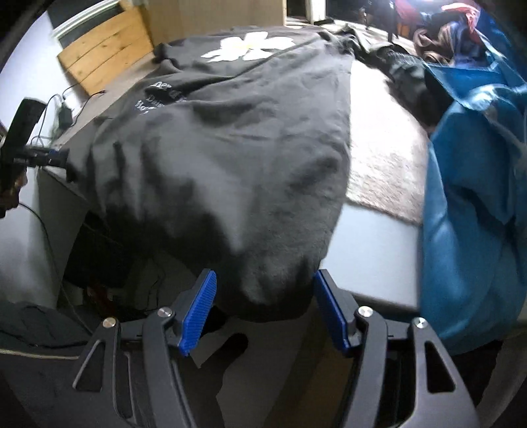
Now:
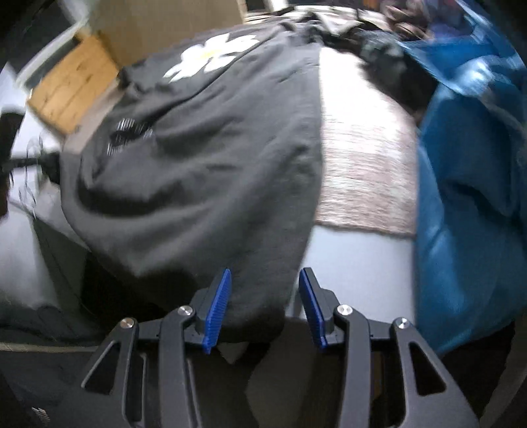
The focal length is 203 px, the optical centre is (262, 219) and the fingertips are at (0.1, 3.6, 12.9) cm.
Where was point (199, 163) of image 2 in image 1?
[232, 132]
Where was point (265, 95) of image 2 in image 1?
[300, 86]
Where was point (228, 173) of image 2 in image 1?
[261, 144]
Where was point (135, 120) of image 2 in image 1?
[171, 85]
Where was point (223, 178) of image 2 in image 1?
[256, 147]
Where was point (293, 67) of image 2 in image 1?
[327, 70]
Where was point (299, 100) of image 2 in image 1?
[331, 95]
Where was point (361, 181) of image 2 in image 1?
[377, 171]
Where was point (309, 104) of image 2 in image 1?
[340, 101]
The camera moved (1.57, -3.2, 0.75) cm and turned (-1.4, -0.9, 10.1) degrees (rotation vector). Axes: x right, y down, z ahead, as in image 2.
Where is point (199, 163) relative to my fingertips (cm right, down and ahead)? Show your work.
Same point in image 1: (232, 132)
Lens distortion: too large to triangulate
Depth ≈ 16.2 cm
Right of the camera ≈ -5.4 cm
Down from the camera ≈ -4.8 cm
Offset = (right, down, depth) − fingertips = (-5.4, -4.8, 16.2) − (0.1, 3.6, 12.9) = (-5.5, -8.4, 3.3) cm
Between the fingers? no
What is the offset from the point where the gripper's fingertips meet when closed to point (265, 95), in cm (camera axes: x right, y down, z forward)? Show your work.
Same point in image 1: (300, 86)
Lens distortion: too large to triangulate
Depth ≈ 17.8 cm
Right of the camera ≈ 0.3 cm
Down from the camera ≈ -12.6 cm
Offset = (right, down, depth) − fingertips = (0.3, -12.6, 17.8) − (0.1, 3.6, 12.9) = (0.2, -16.2, 4.9) cm
Between the fingers? no
